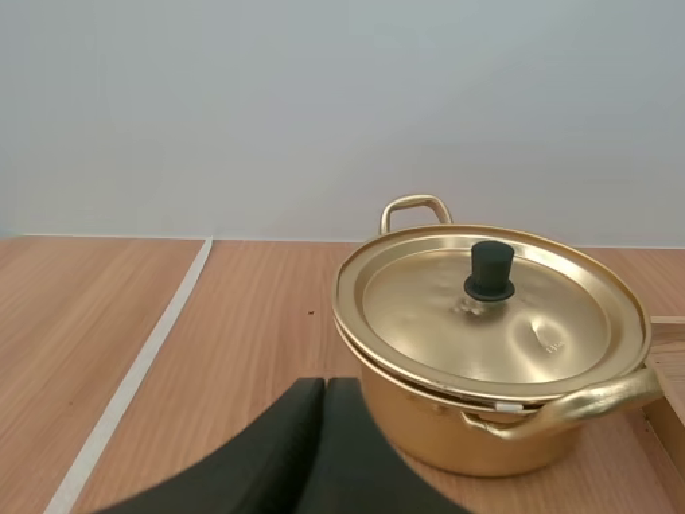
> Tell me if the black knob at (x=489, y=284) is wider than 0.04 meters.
Nope.
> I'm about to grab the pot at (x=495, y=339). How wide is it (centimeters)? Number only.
15.6
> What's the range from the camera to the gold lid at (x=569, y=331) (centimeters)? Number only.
26.6
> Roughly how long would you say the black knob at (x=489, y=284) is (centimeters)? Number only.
3.1
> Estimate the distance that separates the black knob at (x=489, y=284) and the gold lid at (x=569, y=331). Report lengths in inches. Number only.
1.9
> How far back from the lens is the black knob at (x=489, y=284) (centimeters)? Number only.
27.7
